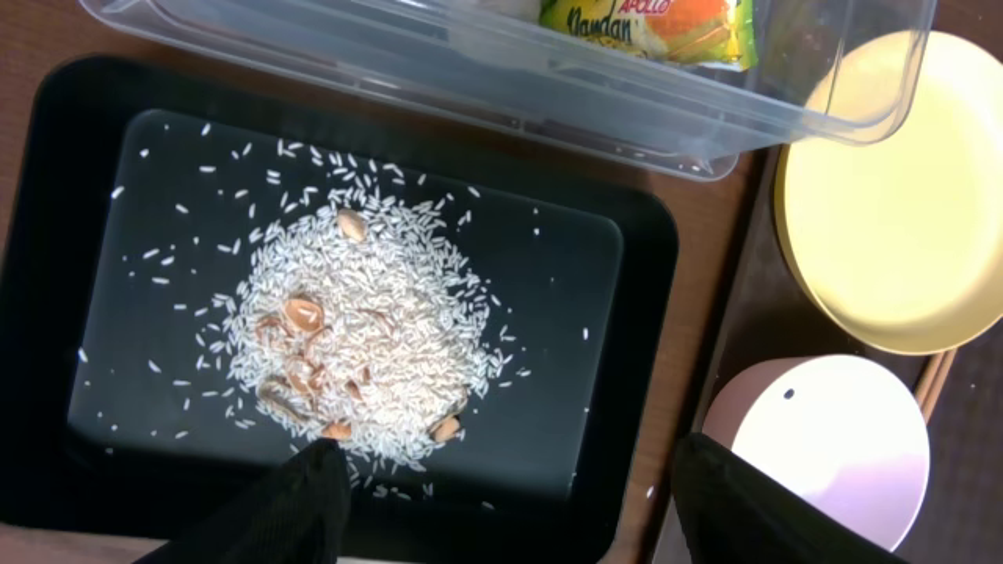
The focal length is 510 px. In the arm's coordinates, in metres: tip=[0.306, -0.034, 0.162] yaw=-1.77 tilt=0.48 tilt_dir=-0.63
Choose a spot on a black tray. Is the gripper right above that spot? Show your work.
Black tray: pixel (141, 492)
Where the gripper would land: (433, 340)
Error right in the image ≈ -0.134 m
Error up in the image ≈ -0.069 m
Image right, in the arm's axes = (cos(yaw), sin(yaw)) = (cos(-1.77), sin(-1.77)) = (-0.198, -0.980)
Image up, in the arm's axes = (-sin(yaw), cos(yaw)) = (0.980, -0.198)
Move = error right × image right + error up × image up = -0.134 × (-0.198, -0.980) + (-0.069) × (0.980, -0.198) = (-0.041, 0.145) m
Goal = tip + move = (0.306, -0.034) + (-0.041, 0.145) = (0.265, 0.111) m
Length of the move = √((-0.041)² + 0.145²) = 0.151 m
Lined up (within 0.02 m)? 0.151 ≥ 0.02, so no
